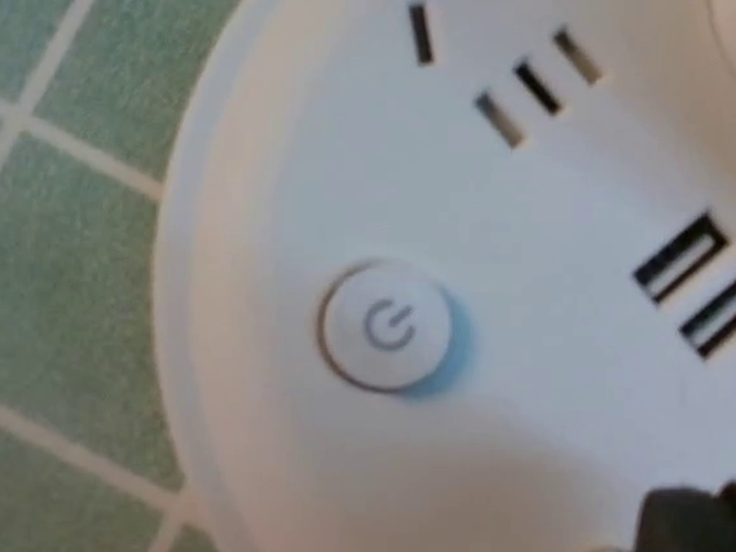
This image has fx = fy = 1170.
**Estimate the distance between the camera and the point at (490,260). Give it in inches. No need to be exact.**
6

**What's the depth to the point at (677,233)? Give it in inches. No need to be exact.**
6

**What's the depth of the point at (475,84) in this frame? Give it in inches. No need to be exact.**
6

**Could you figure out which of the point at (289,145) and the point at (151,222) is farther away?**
point at (151,222)

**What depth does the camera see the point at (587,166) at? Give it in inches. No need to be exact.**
6

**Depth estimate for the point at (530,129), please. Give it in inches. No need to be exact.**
6

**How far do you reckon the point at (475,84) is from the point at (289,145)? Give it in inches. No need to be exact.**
1

